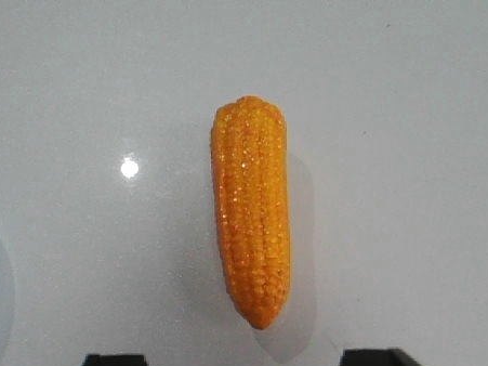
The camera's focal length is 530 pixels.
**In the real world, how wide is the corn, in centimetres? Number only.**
4.0

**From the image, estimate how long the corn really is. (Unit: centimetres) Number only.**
13.4

